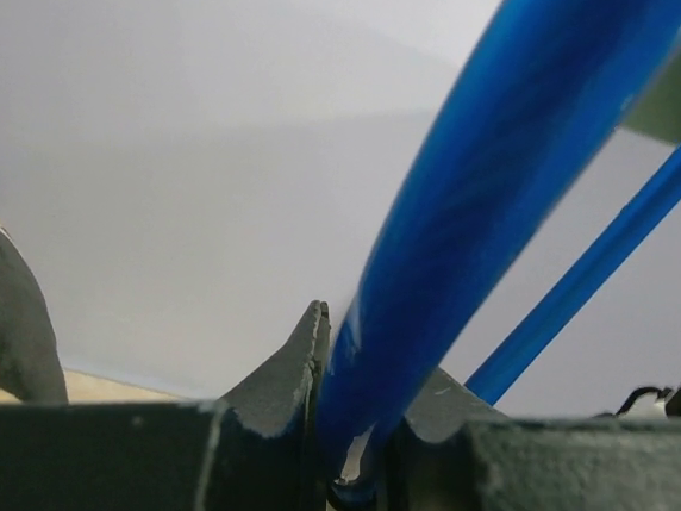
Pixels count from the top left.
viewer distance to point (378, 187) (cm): 98.2
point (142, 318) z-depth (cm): 82.0
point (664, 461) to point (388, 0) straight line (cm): 85.0
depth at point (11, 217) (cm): 63.1
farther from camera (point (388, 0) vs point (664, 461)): point (388, 0)
